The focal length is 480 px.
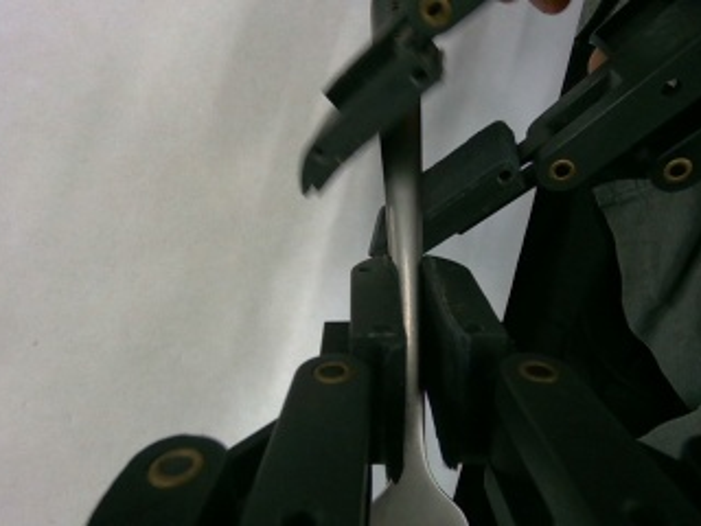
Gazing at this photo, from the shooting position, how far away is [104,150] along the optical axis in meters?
0.153

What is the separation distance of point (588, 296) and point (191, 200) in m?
0.192

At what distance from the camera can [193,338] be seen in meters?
0.153

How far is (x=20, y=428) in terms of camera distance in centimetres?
14.2

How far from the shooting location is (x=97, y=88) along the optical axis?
0.154 m

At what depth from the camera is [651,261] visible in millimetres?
239

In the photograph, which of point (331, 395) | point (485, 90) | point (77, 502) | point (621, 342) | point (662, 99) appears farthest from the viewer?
point (621, 342)

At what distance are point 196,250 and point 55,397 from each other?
0.059m

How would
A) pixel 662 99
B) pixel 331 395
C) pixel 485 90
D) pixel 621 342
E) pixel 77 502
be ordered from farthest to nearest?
pixel 621 342, pixel 485 90, pixel 77 502, pixel 662 99, pixel 331 395

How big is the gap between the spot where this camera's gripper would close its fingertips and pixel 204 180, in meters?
0.084

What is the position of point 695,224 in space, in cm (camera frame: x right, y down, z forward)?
(18.2, -2.0, 24.2)

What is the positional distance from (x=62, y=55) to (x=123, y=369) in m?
0.101

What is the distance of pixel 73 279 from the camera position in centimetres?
14.8

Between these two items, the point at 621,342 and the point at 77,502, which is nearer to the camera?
the point at 77,502

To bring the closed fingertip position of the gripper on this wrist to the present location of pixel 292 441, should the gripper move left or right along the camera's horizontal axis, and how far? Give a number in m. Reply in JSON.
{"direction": "left", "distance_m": 0.021}

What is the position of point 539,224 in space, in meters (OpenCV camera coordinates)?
(0.096, -0.019, 0.236)

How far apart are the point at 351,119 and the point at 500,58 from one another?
0.122 meters

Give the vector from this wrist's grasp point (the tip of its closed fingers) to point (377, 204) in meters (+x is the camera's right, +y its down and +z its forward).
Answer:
(-0.004, -0.028, 0.056)

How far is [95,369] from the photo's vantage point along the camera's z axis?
0.147 metres

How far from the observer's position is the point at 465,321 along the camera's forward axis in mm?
71

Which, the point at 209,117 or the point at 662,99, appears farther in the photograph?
the point at 209,117

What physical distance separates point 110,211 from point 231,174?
0.128 feet

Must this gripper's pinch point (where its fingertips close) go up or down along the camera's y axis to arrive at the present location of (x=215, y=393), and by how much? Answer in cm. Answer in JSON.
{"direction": "down", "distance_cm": 3.4}

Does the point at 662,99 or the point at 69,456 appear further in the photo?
the point at 69,456

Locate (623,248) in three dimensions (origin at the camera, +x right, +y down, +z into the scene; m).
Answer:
(0.140, -0.007, 0.237)

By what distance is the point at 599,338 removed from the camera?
9.24 inches

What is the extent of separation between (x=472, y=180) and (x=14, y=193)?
135 millimetres
